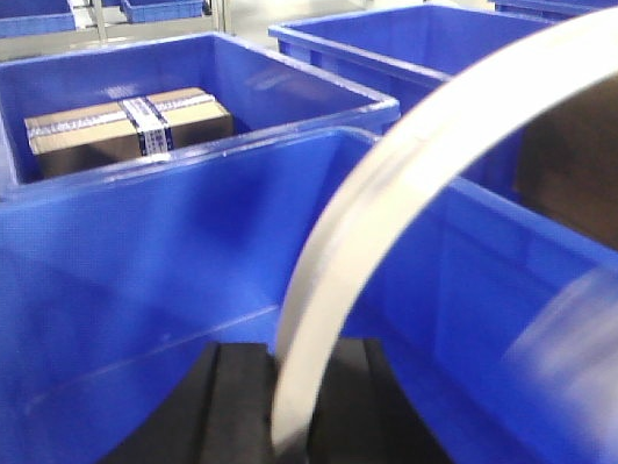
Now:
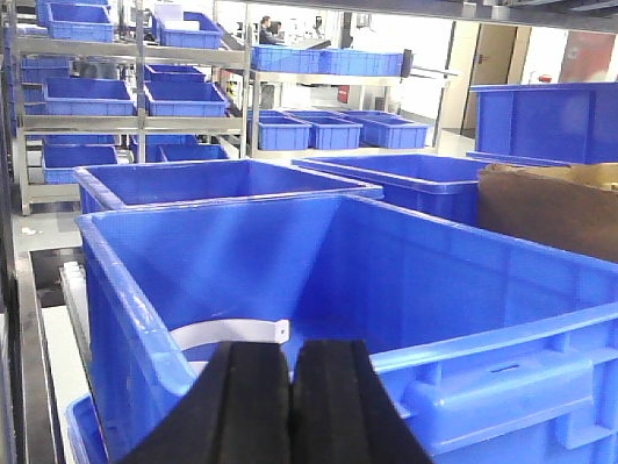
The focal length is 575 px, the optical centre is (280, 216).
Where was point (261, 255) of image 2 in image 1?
[232, 228]
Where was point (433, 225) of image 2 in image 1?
[498, 215]
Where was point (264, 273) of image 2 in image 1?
[237, 251]
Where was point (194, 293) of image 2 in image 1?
[140, 296]
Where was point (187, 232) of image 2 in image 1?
[115, 218]
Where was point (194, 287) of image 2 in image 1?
[138, 288]
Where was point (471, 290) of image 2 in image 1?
[561, 333]
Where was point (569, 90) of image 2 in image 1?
out of view
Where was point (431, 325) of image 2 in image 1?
[485, 352]
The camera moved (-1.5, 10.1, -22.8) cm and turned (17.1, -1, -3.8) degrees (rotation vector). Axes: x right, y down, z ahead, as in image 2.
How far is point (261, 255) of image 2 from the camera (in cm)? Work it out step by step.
Same point in image 1: (232, 228)
Lens distortion: small
Corrected for the turn = (232, 228) rotated by (-17.1, 1, 3.8) degrees = (233, 403)
Disparity in y = 403 − 255 = 148 px
Pixels from centre = 403 − 216 = 187 px
Depth = (focal length × move down − pixels from centre × move ahead) ÷ disparity = (575 × 10.1 − 187 × (-22.8)) ÷ 148 = (5807.5 − (-4263.6)) ÷ 148 = 10071.1 ÷ 148 = 68.0 cm
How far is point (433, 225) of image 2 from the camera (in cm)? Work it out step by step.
Same point in image 1: (498, 215)
Lens distortion: small
Corrected for the turn = (498, 215) rotated by (-17.1, 1, 3.8) degrees = (514, 408)
Disparity in y = 408 − 225 = 183 px
Pixels from centre = 408 − 216 = 192 px
Depth = (focal length × move down − pixels from centre × move ahead) ÷ disparity = (575 × 10.1 − 192 × (-22.8)) ÷ 183 = (5807.5 − (-4377.6)) ÷ 183 = 10185.1 ÷ 183 = 55.7 cm
